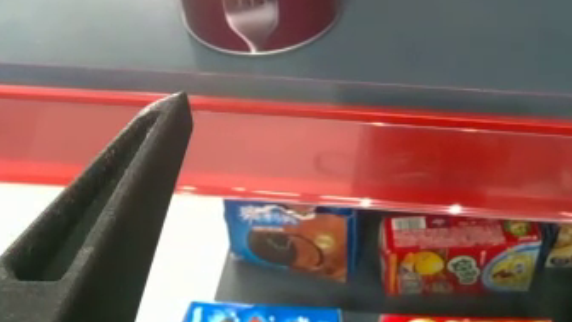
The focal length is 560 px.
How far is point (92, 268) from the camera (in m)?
0.082
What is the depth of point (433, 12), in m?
0.241
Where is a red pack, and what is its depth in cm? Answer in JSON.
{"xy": [446, 253], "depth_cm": 56.1}
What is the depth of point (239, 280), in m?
0.619
